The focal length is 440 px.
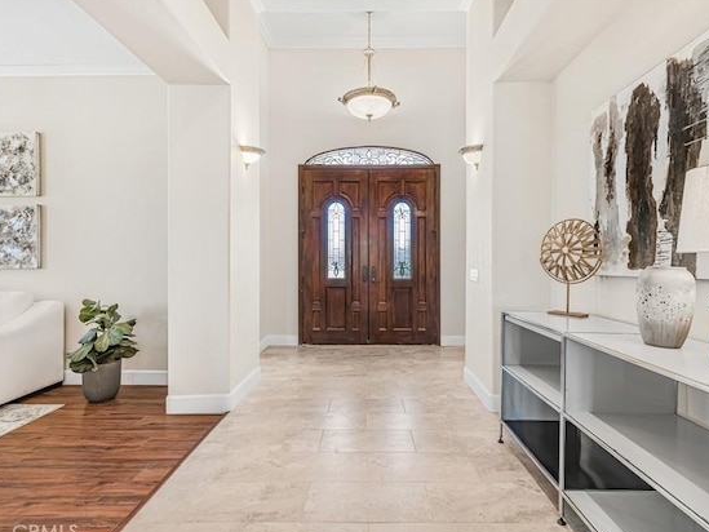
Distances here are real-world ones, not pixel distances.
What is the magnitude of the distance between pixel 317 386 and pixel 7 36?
4.76 meters

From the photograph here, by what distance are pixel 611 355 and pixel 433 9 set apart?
173 inches

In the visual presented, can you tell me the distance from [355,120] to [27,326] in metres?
4.82

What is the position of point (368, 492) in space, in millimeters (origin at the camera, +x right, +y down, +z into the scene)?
(78, 1223, 2378)

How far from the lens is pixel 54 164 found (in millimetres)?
4618

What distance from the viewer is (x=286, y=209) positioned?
672cm

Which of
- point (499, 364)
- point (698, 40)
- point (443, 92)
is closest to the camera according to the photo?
point (698, 40)

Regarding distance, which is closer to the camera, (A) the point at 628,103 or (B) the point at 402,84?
(A) the point at 628,103

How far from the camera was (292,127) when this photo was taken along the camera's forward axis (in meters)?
6.71

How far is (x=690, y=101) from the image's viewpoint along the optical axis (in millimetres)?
1991

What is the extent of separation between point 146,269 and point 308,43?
13.7 feet

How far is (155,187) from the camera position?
14.9ft

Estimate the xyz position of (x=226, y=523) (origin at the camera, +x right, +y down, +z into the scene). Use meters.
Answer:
(-0.61, 1.23, 2.12)

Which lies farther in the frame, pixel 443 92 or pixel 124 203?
pixel 443 92

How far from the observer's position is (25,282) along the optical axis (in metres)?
4.62

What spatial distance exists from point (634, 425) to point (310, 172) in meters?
5.54

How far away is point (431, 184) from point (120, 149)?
4078 mm

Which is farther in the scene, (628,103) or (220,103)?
(220,103)

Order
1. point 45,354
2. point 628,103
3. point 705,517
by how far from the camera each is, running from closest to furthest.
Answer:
point 705,517
point 628,103
point 45,354

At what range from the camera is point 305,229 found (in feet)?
21.9

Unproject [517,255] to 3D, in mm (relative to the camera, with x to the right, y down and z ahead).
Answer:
(1346, -90, 3625)

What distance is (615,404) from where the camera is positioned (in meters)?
2.08

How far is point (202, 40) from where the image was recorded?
3.13 m
